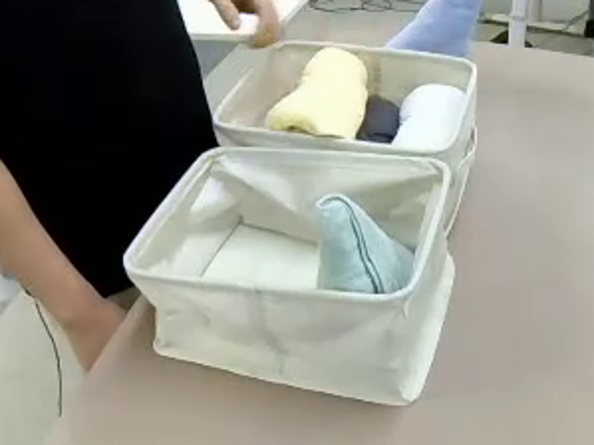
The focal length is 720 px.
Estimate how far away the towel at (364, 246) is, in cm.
59.7
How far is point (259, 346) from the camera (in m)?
0.672
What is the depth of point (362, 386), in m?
0.665
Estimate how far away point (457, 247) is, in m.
0.825
